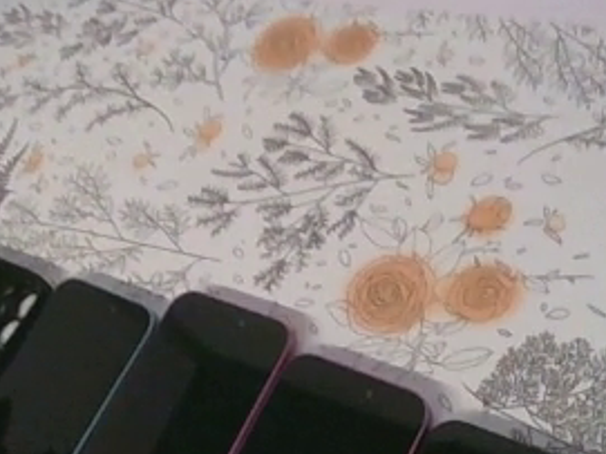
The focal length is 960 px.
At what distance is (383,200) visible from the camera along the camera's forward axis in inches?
17.80

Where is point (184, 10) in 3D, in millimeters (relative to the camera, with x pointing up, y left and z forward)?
(132, 73, 590)

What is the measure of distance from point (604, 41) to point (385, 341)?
0.579ft

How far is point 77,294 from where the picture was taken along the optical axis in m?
0.479

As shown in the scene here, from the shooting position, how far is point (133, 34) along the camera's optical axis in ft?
1.959

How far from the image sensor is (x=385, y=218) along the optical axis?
445 millimetres

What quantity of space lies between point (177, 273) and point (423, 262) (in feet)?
0.413

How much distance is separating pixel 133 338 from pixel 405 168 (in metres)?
0.151

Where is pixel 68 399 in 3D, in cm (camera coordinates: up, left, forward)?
(-8.1, 11.1, 44.5)

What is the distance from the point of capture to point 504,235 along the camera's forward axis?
0.416 metres

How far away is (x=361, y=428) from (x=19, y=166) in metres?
0.292

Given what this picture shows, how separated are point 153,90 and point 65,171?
6.9 cm

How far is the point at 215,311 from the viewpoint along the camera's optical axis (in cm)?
43.9

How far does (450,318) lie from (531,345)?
0.036 metres

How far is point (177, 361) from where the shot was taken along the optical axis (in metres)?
0.432

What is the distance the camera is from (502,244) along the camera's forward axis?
0.414 metres

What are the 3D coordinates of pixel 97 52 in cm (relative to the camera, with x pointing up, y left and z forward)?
(10.8, 12.9, 60.1)

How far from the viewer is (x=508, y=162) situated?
1.434 ft
